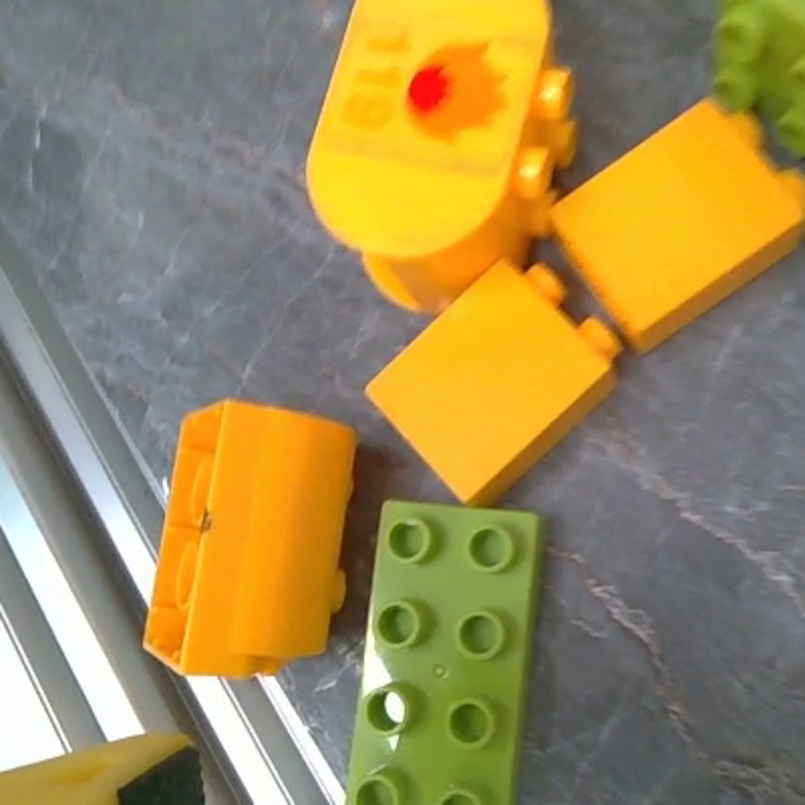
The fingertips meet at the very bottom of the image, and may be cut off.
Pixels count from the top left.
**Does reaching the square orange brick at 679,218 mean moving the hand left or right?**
right

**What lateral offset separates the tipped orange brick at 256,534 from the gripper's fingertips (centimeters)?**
4.7 centimeters to the left

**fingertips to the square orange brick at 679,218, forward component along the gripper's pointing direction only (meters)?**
0.085 meters

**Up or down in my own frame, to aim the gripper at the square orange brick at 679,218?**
up

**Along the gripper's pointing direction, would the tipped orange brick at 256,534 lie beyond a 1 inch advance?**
yep

